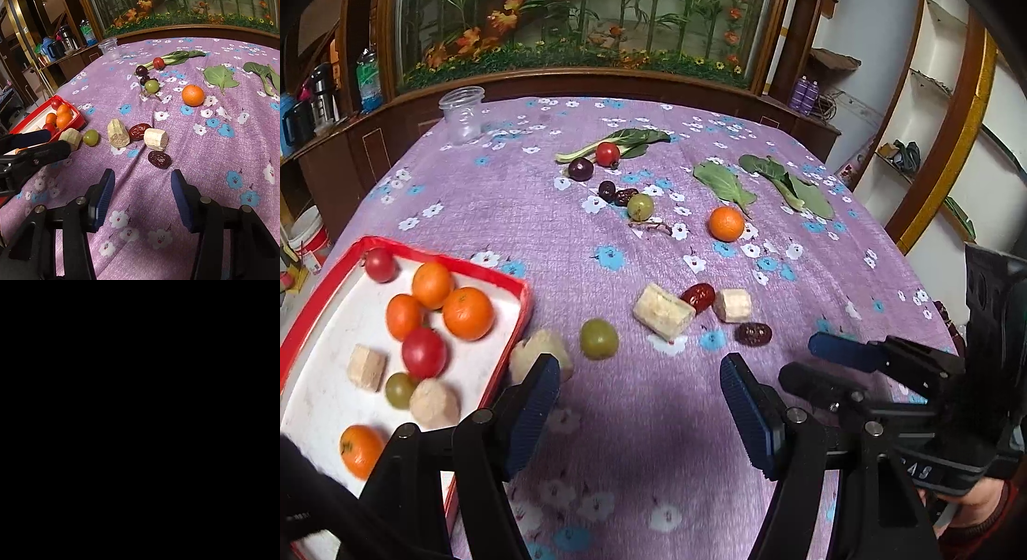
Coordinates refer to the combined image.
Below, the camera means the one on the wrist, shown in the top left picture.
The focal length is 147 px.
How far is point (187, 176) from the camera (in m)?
0.15
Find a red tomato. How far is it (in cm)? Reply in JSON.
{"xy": [158, 62], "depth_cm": 33.1}
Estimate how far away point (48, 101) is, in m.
0.35
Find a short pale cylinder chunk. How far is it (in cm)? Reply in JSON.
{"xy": [156, 139], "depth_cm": 17.0}
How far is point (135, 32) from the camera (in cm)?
108.1
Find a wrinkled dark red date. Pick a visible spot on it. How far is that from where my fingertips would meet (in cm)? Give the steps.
Where the fingertips would meet: at (143, 174), depth ≈ 12.9 cm
Wrinkled dark red date: at (159, 159), depth ≈ 16.0 cm
Forward = object depth − fingertip depth = 16.0 − 12.9 = 3.1 cm
Right of the fingertips ≈ 1.8 cm
Down from the fingertips ≈ -0.9 cm
Distance = √(forward² + right² + down²) = √(3.1² + 1.8² + (-0.9)²) = 3.7 cm
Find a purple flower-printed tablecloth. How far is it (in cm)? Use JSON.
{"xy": [245, 152], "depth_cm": 14.7}
